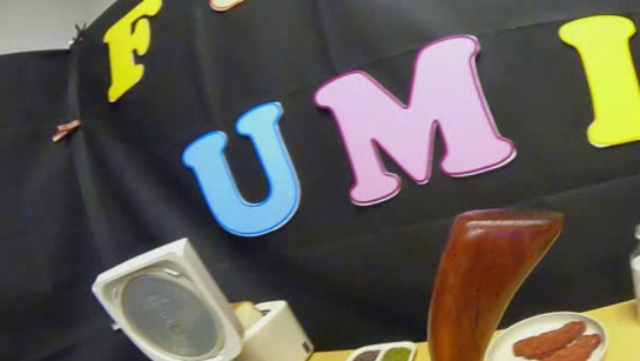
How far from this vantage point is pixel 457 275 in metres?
0.09

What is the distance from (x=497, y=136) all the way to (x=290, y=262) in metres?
0.56

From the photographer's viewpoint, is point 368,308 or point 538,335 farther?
point 368,308

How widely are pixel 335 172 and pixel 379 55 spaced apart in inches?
11.34

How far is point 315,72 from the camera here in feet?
2.60

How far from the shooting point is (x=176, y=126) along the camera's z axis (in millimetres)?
962

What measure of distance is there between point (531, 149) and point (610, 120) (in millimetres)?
176

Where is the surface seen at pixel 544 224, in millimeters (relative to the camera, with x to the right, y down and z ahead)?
(59, 13, 87)

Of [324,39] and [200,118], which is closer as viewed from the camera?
[324,39]

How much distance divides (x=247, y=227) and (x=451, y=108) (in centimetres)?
56.6

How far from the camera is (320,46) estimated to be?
782mm

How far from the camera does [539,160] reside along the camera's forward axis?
61.9 cm

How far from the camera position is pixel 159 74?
0.98 m

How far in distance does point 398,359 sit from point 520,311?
0.960ft

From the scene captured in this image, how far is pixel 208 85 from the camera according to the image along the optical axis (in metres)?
0.91

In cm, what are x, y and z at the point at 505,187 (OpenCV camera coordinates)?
(35.1, 1.2, 65.5)

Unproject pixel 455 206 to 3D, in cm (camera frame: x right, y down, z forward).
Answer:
(26.4, 5.7, 70.4)

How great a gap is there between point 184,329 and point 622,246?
858mm

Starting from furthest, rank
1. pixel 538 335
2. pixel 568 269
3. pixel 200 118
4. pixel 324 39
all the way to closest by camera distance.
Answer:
1. pixel 200 118
2. pixel 324 39
3. pixel 568 269
4. pixel 538 335

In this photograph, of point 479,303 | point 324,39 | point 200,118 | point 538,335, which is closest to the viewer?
point 479,303

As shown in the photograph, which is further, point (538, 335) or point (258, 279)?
point (258, 279)

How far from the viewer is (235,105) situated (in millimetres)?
885

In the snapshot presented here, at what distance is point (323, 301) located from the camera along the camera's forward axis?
2.859ft
